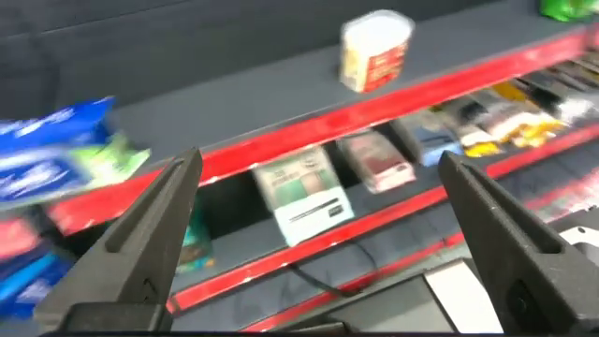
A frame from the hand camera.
What depth would a depth sensor at the camera report for pixel 135,153? Answer: 38.8 cm or so.
What depth would a depth sensor at the camera report for pixel 300,24? Answer: 56.0 cm or so.
What depth would a depth sensor at the camera report for the standing tub at pixel 375,51? Answer: 38.3 cm or so.
